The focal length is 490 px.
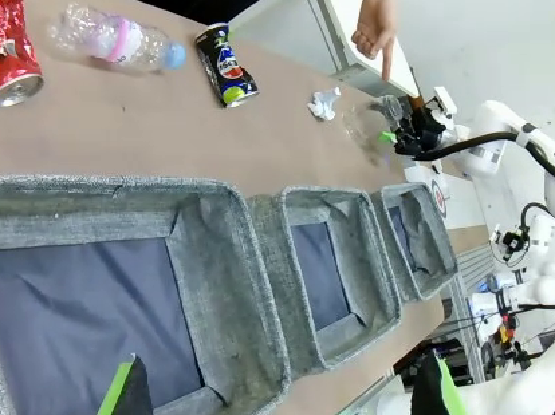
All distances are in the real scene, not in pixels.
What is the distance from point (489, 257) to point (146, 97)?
8.801 feet

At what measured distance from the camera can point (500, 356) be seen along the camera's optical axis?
2190 millimetres

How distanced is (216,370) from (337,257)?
0.349m

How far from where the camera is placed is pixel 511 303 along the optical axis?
6.589 feet

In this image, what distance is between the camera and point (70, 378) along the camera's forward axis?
354 mm

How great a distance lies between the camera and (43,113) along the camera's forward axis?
42.1 centimetres

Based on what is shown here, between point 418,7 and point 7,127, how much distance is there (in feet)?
10.916

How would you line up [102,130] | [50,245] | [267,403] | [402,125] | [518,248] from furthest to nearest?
[518,248], [402,125], [102,130], [267,403], [50,245]

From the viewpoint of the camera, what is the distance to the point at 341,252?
0.785 m

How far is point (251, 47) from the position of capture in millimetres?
788

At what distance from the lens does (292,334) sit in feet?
1.766

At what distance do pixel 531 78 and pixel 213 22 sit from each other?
11.099 feet

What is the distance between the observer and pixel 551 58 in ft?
10.863

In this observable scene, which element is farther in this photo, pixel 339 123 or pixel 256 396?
pixel 339 123

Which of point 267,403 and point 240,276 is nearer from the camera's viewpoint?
point 267,403

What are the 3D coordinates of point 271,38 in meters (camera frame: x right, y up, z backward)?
(-0.019, 0.670, -1.844)

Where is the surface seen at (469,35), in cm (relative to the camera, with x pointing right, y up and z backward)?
(154.5, 139.8, -354.6)

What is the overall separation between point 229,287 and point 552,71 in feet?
12.373

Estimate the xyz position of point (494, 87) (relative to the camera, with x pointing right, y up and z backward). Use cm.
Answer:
(175.8, 99.3, -361.8)

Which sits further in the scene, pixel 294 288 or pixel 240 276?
pixel 294 288

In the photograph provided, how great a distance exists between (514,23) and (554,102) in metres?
0.694

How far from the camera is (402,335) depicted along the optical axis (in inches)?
35.88

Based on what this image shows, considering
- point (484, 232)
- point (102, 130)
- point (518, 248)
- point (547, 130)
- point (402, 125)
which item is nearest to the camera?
point (102, 130)
